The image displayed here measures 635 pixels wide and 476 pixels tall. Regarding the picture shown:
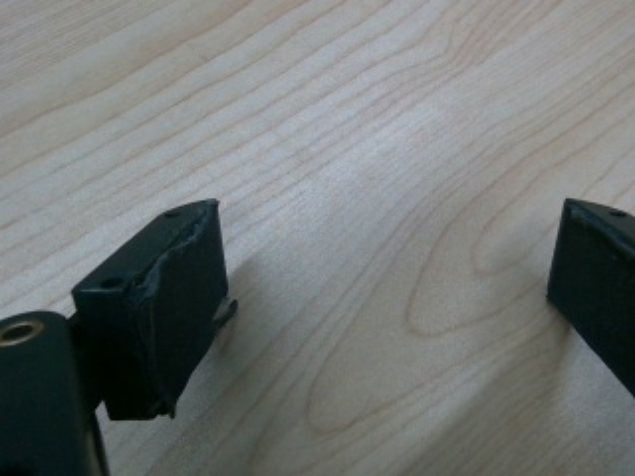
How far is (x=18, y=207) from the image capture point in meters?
0.117

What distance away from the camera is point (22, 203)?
0.118 metres

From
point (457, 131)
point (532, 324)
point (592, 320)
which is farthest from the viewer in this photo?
point (457, 131)

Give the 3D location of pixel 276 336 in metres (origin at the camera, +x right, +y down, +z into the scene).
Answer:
(-0.009, 0.022, 0.098)

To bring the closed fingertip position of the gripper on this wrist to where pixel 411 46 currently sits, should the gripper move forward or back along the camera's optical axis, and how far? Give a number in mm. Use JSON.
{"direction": "forward", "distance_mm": 22}

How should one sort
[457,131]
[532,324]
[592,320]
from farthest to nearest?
[457,131], [532,324], [592,320]

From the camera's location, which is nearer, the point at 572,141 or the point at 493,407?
the point at 493,407

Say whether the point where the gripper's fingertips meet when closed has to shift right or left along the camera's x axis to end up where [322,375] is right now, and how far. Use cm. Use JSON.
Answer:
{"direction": "left", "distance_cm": 2.0}

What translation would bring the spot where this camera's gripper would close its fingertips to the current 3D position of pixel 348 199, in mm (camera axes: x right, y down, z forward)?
(-13, -12, 1)

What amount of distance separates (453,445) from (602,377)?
3.6 cm

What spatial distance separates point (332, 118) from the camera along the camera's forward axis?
12.2cm

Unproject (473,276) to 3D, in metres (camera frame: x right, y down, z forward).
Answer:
(0.037, 0.009, 0.100)

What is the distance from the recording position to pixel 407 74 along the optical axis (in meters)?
0.127

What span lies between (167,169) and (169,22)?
57mm

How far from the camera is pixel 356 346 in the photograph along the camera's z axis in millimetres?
95

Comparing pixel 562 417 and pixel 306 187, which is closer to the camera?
pixel 562 417

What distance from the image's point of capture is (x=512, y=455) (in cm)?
8.4

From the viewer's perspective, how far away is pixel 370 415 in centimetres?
8.9

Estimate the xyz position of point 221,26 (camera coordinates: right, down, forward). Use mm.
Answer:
(-30, -68, 141)

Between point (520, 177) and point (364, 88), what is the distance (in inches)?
2.03

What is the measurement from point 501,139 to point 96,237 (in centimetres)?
10.9

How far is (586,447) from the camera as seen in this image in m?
0.083

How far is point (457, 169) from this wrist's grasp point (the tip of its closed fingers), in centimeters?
2.6

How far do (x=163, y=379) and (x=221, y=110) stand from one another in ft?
0.270

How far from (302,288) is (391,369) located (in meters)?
0.028

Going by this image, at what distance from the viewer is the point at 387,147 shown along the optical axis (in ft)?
0.384

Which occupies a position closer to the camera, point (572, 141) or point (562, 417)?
point (562, 417)
